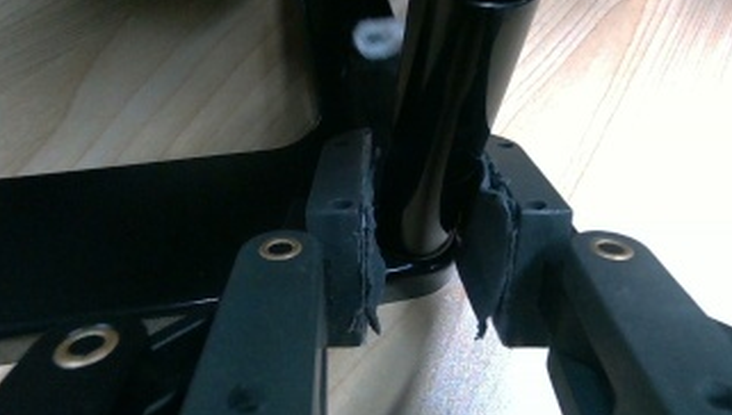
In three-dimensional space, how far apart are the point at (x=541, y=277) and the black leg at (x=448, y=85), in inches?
Straight line: 1.4 inches.
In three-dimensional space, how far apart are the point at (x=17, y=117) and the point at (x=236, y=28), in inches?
Straight line: 2.7 inches.
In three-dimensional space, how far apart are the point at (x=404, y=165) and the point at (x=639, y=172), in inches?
Straight line: 3.6 inches.
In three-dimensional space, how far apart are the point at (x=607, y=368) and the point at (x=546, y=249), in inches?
Straight line: 0.9 inches.
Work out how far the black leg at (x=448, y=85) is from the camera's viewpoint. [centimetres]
It's about 6.9 centimetres away.
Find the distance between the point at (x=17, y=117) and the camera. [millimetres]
Looks like 139 millimetres.
